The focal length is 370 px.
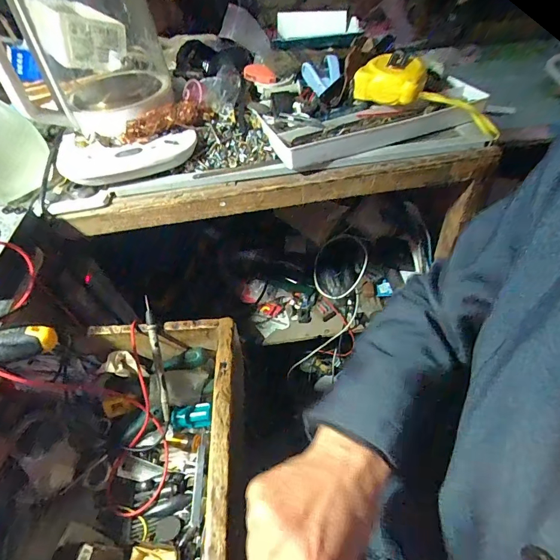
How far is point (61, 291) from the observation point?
499mm

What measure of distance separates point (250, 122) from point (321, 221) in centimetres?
29.7

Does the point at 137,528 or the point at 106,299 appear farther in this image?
the point at 106,299

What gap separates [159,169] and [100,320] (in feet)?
0.763

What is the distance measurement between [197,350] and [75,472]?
0.190 meters

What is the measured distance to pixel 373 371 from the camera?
336 mm

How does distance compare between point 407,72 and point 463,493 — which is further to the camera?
point 407,72

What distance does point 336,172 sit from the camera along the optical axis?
0.447 meters

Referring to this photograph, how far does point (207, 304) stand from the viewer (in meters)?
0.841

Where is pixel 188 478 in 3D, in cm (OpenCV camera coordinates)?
(-10.6, 22.9, 42.8)

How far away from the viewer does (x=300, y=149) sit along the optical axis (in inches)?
16.38

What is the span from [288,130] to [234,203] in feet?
0.365

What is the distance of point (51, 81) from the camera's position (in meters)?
0.427

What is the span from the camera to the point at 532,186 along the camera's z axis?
267 mm

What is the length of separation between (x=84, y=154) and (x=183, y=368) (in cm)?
28.6

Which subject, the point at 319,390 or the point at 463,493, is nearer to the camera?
the point at 463,493

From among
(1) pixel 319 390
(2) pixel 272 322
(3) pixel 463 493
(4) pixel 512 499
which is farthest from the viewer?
(1) pixel 319 390

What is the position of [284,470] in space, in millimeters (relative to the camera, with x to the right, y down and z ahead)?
(3, 144, 280)

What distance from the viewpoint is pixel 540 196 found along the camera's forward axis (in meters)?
0.255

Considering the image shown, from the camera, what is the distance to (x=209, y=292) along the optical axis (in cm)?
83.2

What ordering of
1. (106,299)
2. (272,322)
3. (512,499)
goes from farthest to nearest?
(272,322)
(106,299)
(512,499)

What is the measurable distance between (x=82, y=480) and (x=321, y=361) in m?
0.601

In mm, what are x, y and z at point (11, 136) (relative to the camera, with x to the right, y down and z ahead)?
(-317, -169, 438)
